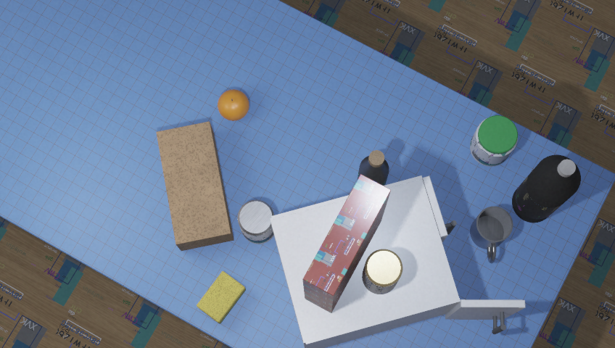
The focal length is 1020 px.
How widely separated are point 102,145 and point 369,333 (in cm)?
70.1

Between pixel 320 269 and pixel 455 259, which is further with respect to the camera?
pixel 455 259

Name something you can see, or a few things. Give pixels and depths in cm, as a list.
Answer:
- box (194, 186): 208.6 cm

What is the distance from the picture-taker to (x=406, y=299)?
1.87 meters

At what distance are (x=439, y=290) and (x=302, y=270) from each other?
254mm

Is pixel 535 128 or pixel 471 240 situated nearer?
pixel 471 240

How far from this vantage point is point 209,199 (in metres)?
2.08

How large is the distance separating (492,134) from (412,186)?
26.2 centimetres

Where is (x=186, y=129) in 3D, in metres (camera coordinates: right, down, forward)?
(-0.251, -0.093, 2.114)

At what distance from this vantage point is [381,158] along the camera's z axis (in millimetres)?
1943

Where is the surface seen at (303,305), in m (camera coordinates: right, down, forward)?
(-0.007, 0.242, 1.869)

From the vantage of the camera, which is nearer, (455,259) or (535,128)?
(455,259)

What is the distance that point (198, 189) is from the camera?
208.4 centimetres

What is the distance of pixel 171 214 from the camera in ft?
6.80

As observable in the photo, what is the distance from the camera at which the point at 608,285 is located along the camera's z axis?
2.77m

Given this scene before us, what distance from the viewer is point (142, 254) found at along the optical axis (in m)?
2.14

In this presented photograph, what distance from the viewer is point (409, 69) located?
2.23 metres

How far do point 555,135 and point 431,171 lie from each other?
82.3 centimetres
